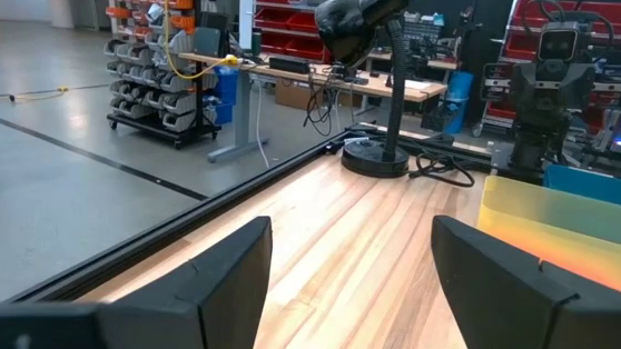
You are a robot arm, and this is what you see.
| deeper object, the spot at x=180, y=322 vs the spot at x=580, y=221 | spot at x=580, y=221 |
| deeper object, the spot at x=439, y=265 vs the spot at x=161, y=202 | spot at x=161, y=202 |
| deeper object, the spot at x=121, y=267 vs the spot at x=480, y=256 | spot at x=121, y=267 |
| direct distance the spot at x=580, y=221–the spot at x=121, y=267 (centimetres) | 54.6 |
